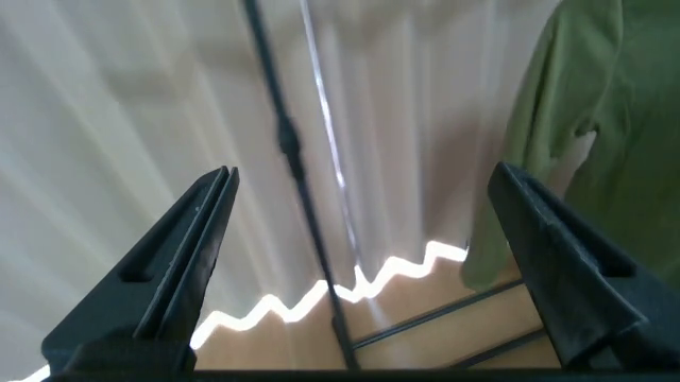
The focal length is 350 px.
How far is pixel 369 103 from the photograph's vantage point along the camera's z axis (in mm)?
709

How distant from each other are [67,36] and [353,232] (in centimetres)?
70.1

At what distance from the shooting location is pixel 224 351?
101.2cm

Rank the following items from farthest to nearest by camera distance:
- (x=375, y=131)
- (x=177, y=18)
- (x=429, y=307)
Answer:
(x=429, y=307), (x=375, y=131), (x=177, y=18)

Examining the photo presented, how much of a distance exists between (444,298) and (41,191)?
1019 millimetres

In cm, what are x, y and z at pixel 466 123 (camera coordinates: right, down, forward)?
(30.1, -15.6, 81.4)

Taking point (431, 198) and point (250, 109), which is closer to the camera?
point (250, 109)

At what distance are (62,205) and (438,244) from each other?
96.0 cm

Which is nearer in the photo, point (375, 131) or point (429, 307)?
point (375, 131)

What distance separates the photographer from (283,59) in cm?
61.7

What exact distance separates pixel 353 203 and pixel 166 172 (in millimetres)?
426

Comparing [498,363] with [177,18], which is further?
[498,363]

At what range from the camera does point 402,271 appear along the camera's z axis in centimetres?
108.4

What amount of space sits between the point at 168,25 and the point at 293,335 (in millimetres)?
846

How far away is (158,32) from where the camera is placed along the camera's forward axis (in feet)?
1.762

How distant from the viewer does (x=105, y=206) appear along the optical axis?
0.712m

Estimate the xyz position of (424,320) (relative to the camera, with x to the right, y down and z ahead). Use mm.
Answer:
(248, 381, 1001)

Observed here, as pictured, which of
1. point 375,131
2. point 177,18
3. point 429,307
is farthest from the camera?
point 429,307

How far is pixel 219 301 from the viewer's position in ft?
3.216

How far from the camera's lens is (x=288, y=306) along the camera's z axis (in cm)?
106.8

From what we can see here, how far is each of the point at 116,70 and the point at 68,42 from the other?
0.222 ft

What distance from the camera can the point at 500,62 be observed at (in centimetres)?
73.5

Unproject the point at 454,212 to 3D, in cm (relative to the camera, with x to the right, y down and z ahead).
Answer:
(33.4, 6.7, 100.3)
